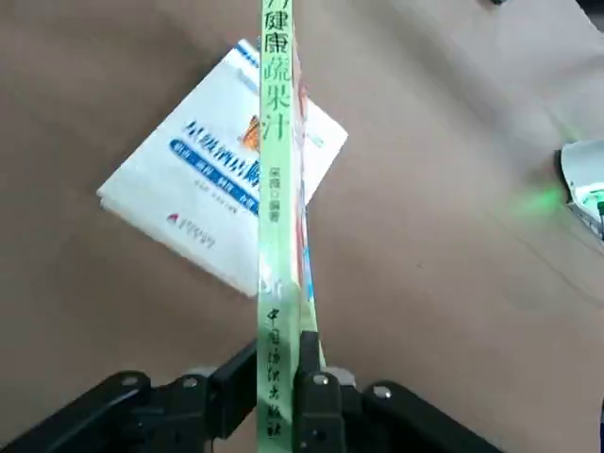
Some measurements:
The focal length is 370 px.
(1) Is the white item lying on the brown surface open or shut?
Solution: It is shut.
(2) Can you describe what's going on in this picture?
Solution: A black two-fingered gripper is holding a thin book with a pale green spine printed with Chinese characters. Below it, a white book with blue lettering and a small orange picture lies on a plain brown surface. At the right edge is part of a pale device with a green glow.
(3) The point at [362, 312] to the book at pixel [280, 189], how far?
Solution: 15in.
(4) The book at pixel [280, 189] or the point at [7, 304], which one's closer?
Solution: The book at pixel [280, 189].
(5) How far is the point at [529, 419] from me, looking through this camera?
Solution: 23in.
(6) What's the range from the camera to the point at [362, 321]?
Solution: 19in.
